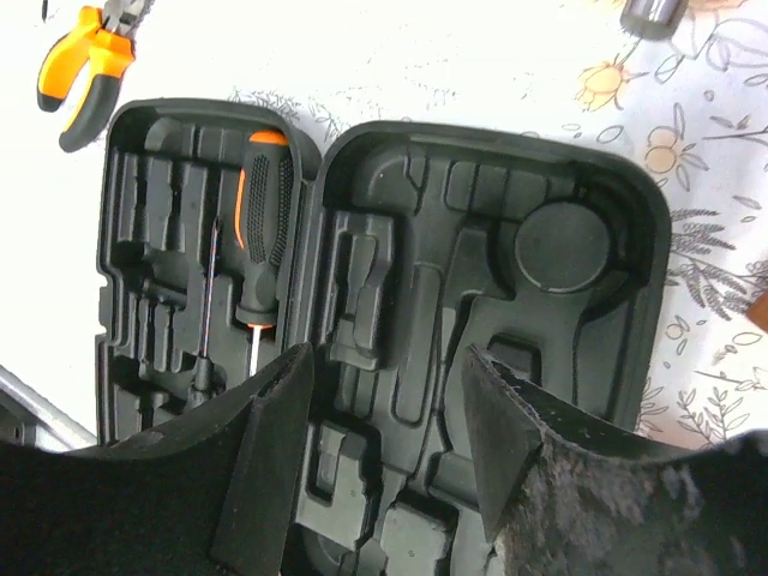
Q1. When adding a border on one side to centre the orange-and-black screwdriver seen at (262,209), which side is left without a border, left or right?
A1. Right

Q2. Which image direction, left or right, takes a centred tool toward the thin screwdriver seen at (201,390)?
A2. Left

